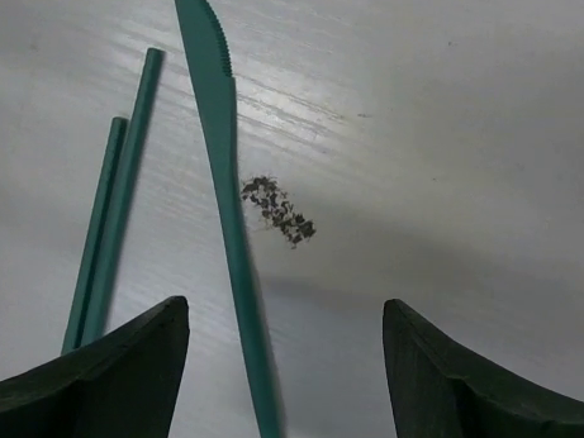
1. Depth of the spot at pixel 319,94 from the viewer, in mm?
About 163 millimeters.
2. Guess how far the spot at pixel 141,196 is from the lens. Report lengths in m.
It's about 0.182 meters away.
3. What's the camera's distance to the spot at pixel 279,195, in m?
Roughly 0.172 meters from the viewpoint.
